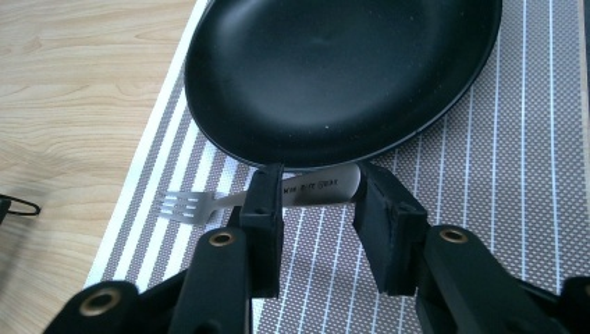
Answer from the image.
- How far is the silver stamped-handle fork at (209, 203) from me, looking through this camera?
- 0.213 m or so.
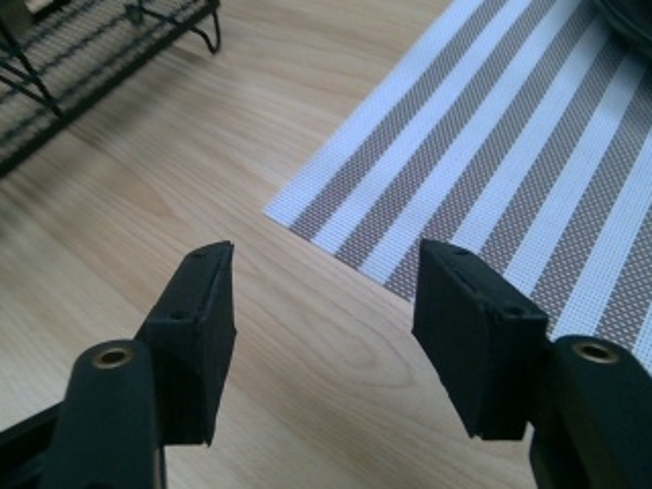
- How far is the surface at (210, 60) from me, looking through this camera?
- 0.242 m or so.
